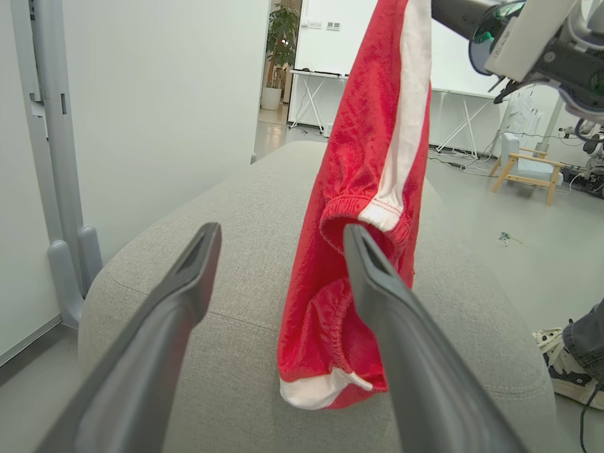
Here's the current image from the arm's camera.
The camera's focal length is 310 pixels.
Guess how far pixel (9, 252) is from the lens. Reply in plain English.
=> Relative to the camera, pixel (9, 252) sits at a depth of 441 millimeters.
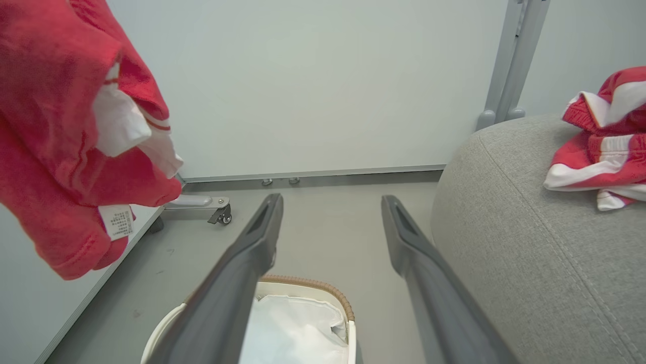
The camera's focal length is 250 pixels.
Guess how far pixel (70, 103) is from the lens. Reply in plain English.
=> Relative to the camera, pixel (70, 103) sits at a depth of 118 millimeters.
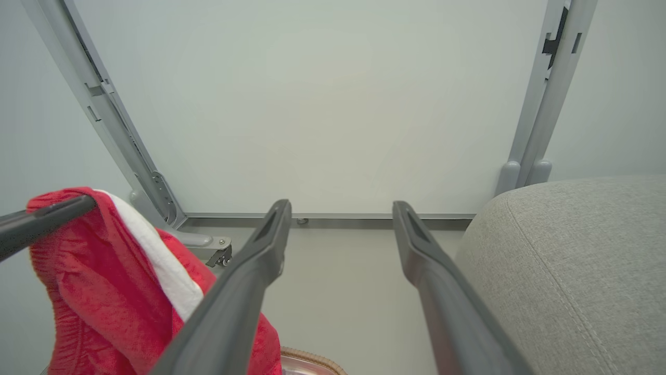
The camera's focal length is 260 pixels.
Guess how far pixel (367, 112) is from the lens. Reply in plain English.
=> Relative to the camera, pixel (367, 112) sits at a depth of 567 millimeters.
